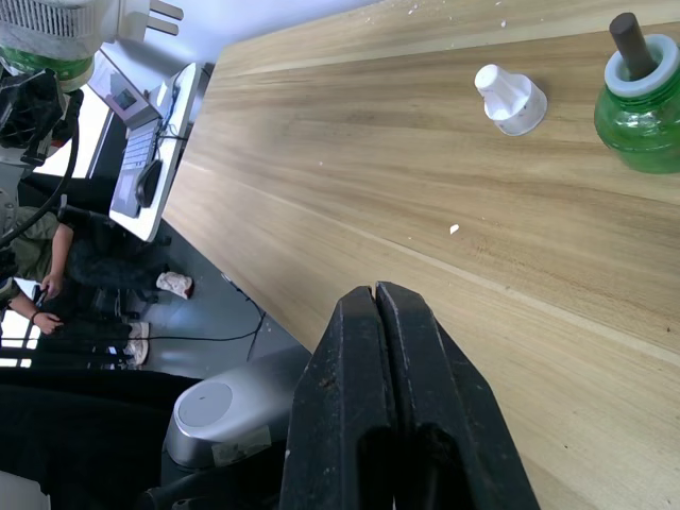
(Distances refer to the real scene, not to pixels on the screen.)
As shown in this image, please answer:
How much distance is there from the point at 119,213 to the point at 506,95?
1135 mm

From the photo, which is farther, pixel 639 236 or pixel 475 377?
pixel 639 236

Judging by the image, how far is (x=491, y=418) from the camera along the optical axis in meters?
0.062

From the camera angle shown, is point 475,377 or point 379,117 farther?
point 379,117

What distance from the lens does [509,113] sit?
22.0 centimetres

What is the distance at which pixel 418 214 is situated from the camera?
0.919 ft

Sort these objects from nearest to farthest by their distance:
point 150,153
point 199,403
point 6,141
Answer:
point 6,141 → point 199,403 → point 150,153

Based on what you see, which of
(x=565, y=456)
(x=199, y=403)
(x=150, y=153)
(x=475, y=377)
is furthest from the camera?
(x=150, y=153)

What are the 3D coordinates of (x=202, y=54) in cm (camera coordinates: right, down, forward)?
(-28.3, -41.1, 83.8)

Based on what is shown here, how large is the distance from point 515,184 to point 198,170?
0.507 metres

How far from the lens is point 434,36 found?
0.313 meters

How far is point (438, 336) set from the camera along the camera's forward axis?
7.2cm

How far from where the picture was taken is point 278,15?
516mm

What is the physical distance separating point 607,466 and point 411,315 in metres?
0.159

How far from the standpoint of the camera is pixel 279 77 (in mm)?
493

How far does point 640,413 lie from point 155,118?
1.103m

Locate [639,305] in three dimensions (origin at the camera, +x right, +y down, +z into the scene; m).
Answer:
(0.130, 0.022, 0.179)

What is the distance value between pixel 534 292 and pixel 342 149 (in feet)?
0.686

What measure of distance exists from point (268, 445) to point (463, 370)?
1.302ft

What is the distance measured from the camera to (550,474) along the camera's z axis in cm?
18.8

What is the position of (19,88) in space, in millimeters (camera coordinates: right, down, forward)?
(-168, -88, 214)

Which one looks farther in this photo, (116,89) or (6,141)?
(116,89)

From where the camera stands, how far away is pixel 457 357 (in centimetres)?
7.1
